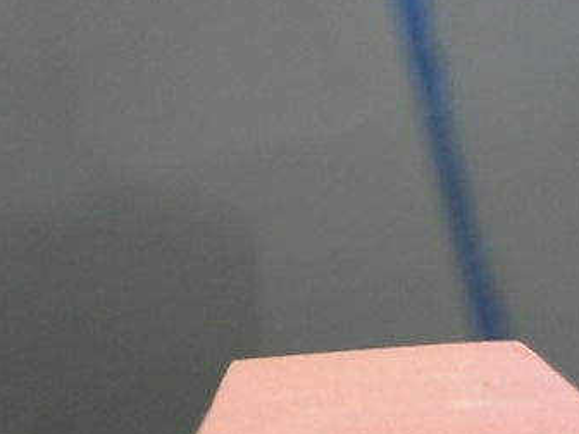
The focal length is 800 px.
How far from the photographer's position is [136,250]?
0.785ft

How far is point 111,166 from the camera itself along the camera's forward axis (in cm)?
23.9

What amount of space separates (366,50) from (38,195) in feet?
0.34

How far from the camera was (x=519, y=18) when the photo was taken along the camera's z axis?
238mm

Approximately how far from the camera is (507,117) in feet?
0.78

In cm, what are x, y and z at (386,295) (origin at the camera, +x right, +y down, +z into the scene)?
(2.9, 2.3, 23.9)

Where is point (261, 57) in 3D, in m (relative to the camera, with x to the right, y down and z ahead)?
(-0.008, -0.048, 0.238)

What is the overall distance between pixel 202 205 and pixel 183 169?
0.01m

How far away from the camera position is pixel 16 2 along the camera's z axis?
23.9cm

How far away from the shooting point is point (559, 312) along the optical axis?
239mm

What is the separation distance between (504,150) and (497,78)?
0.073 feet

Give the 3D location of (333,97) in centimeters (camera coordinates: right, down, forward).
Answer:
(1.3, -3.6, 23.8)

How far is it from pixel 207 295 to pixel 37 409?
59 millimetres

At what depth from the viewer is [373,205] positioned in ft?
0.78

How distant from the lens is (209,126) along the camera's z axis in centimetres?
23.8

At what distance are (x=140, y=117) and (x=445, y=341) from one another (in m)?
0.11

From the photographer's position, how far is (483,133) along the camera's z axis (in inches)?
9.38

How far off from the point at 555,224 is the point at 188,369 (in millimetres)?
118
